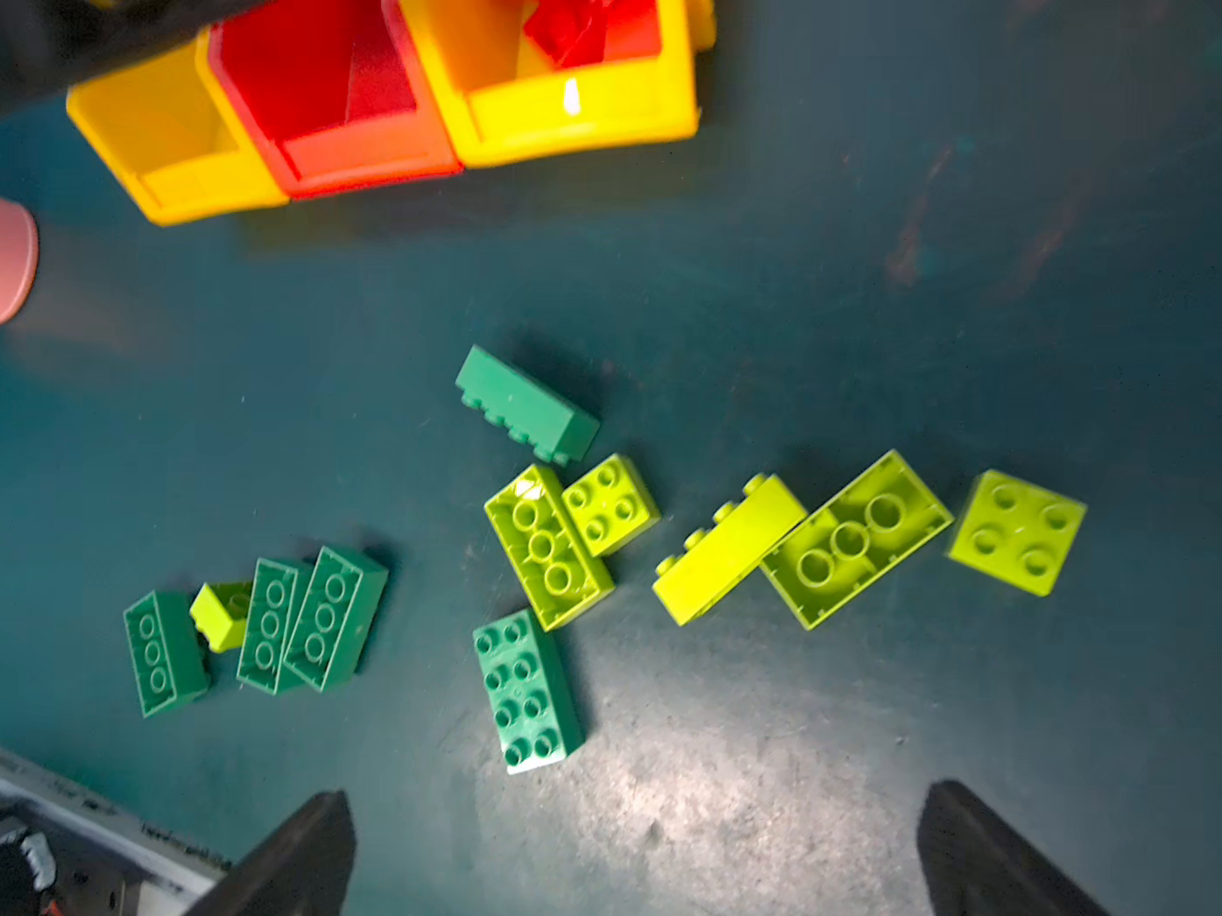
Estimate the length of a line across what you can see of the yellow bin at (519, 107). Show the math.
Actual size ≈ 11.9 cm
Opposite edges: (429, 83), (694, 83)
Size in the image = 694 − 429 = 265 px
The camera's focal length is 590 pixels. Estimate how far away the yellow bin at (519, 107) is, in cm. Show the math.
Depth = focal length × actual size / size in the image = 590 × 11.9 / 265 = 26.5 cm
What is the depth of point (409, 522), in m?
0.326
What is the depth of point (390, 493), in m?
0.333
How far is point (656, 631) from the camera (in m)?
0.273
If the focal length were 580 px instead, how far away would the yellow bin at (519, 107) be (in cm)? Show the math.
Depth = focal length × actual size / size in the image = 580 × 11.9 / 265 = 26.0 cm
